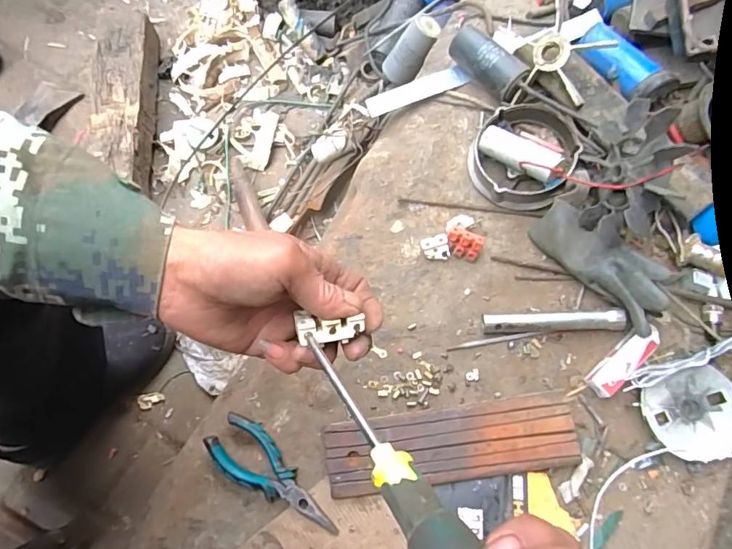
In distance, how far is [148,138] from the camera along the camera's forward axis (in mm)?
791

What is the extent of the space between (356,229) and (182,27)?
609 mm

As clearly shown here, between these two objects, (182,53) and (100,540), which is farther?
(182,53)

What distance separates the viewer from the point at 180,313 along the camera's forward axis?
28.4 cm

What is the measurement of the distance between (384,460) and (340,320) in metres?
0.105

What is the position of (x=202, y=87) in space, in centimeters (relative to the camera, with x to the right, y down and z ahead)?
(-29.2, -33.5, 85.5)

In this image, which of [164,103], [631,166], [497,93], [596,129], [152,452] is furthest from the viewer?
[164,103]

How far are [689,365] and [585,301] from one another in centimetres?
12.2

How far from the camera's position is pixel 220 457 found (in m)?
0.499

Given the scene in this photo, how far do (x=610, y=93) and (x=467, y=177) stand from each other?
20.9cm

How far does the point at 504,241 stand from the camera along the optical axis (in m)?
0.589

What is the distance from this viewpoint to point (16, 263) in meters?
0.260

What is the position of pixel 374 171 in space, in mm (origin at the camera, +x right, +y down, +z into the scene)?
(11, -136, 634)

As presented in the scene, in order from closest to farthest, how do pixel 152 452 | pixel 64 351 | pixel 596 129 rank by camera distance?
pixel 64 351
pixel 596 129
pixel 152 452

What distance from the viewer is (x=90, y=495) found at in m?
0.669

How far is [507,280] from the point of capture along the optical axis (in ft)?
1.886

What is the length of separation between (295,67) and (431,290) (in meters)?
0.533

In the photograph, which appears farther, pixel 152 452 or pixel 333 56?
pixel 333 56

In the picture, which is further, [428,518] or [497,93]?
[497,93]

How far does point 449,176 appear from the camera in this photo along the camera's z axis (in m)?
0.615

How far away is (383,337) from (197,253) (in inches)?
12.89

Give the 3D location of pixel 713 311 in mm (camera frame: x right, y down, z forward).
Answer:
(398, 43, 546)

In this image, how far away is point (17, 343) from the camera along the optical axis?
402 millimetres
